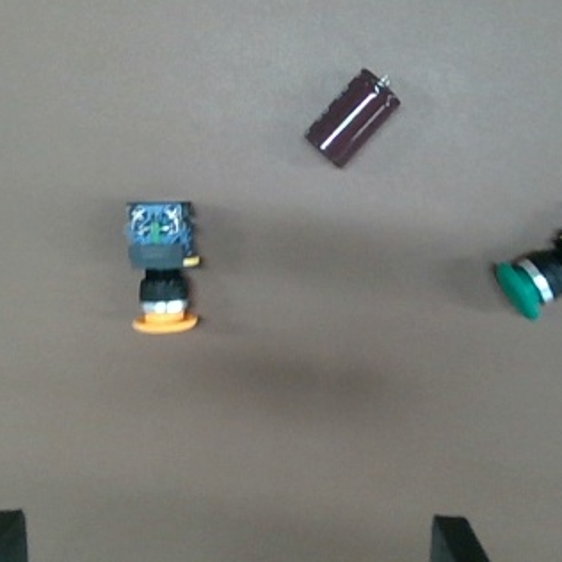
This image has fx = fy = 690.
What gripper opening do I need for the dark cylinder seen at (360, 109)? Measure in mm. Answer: 28 millimetres.
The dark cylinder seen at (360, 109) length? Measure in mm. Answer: 54 millimetres.
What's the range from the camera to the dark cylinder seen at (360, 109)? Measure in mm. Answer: 384 millimetres.
